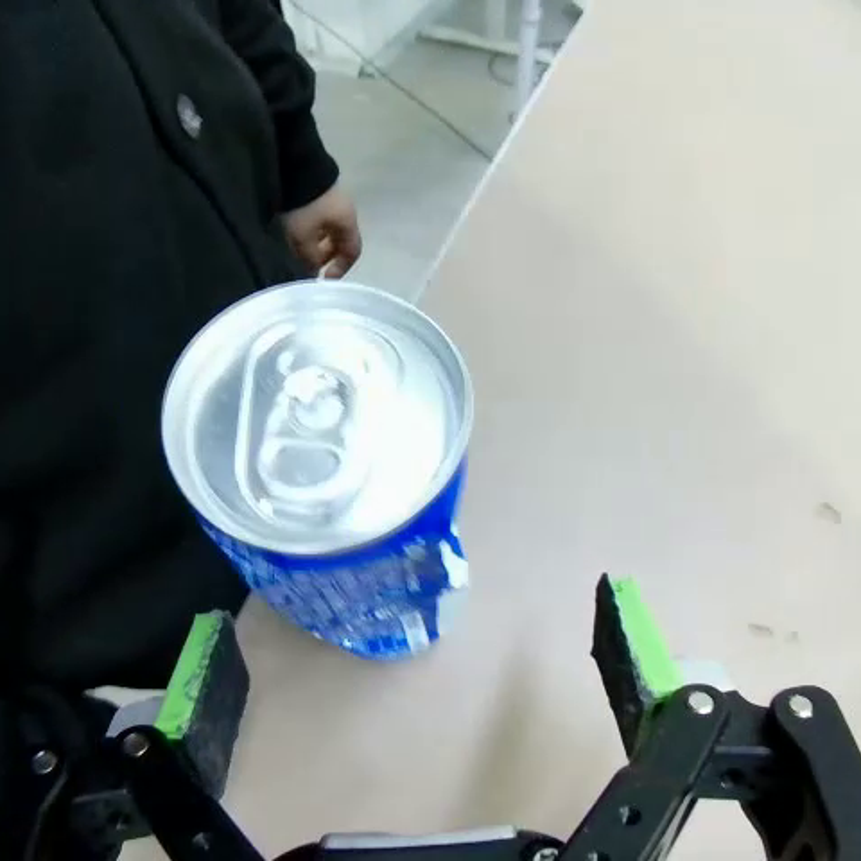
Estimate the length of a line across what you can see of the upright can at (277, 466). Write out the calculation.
True span ~ 4.8 cm
Opposite edges: (168, 463), (465, 473)
Apparent span = sqrt((465 - 168)**2 + (473 - 463)**2) = 297 px
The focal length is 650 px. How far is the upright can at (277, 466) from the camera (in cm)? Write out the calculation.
Distance from the camera = focal length * true span / apparent span = 650 * 4.8 / 297 = 10.5 cm
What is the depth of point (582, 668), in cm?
20.1
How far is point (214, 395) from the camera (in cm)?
11.0
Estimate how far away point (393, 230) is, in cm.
144.3
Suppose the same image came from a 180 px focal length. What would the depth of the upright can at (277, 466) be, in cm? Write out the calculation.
Distance from the camera = focal length * true span / apparent span = 180 * 4.8 / 297 = 2.9 cm
